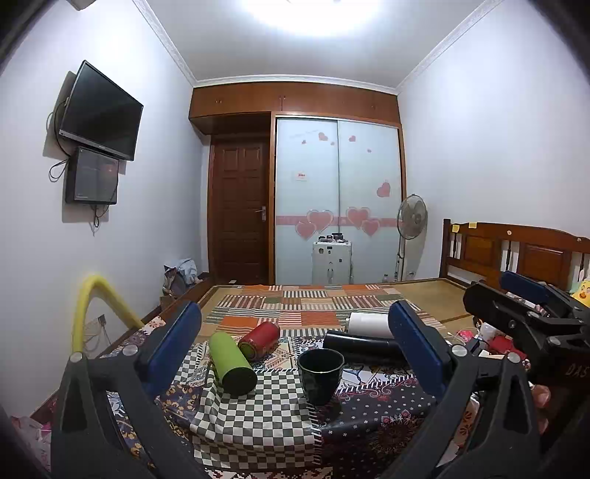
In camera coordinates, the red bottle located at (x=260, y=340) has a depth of 46 cm.
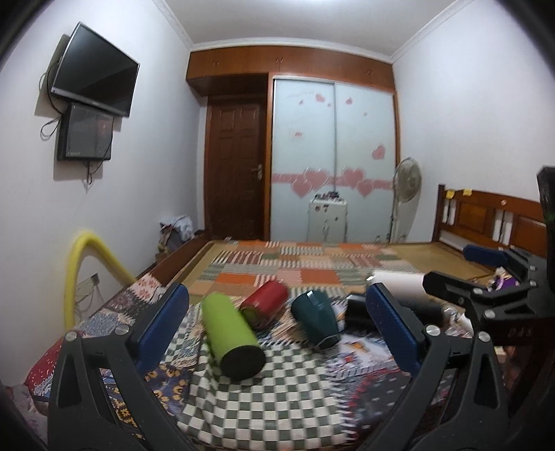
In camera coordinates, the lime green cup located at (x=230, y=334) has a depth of 25 cm.
